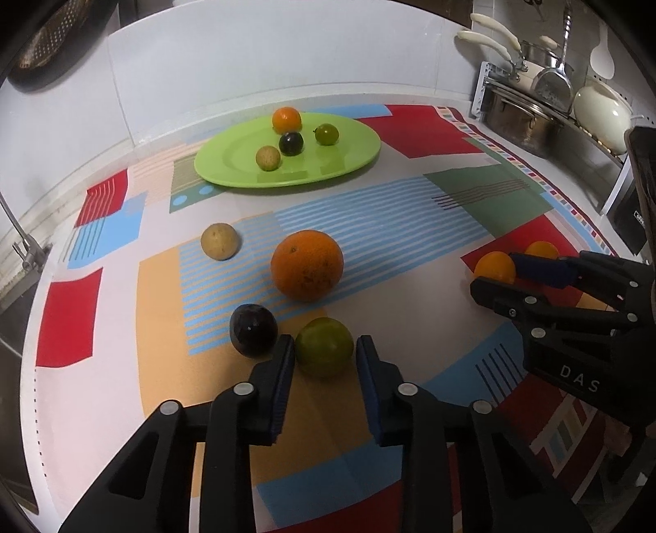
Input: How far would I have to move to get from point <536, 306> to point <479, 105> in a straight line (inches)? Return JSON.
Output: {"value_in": 24.0}
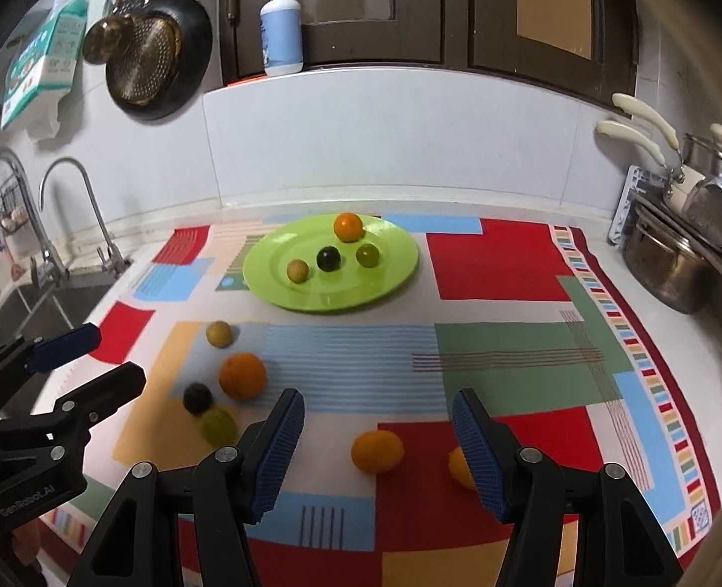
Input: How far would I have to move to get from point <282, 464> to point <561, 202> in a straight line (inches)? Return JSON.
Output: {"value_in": 21.9}
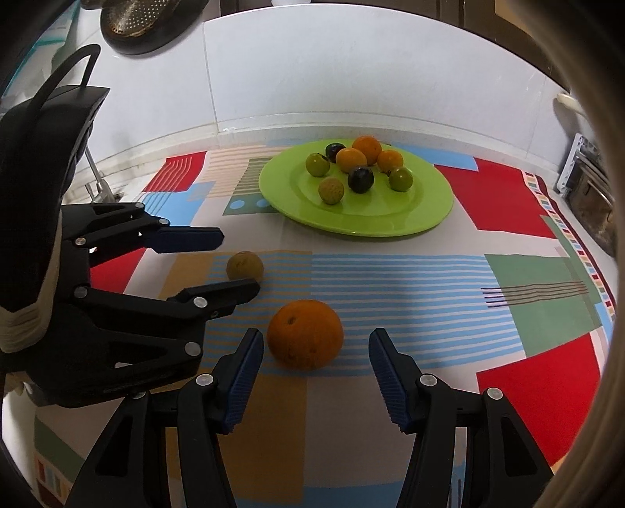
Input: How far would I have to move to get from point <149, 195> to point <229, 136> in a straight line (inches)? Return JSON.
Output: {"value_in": 6.0}
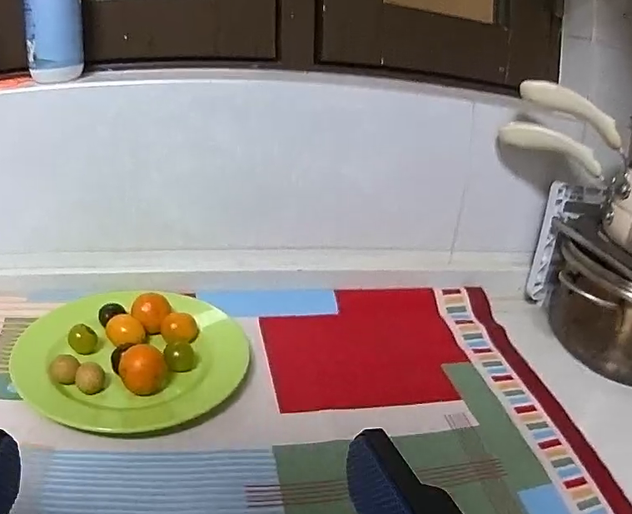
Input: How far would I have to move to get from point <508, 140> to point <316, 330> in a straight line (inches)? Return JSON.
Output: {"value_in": 12.2}
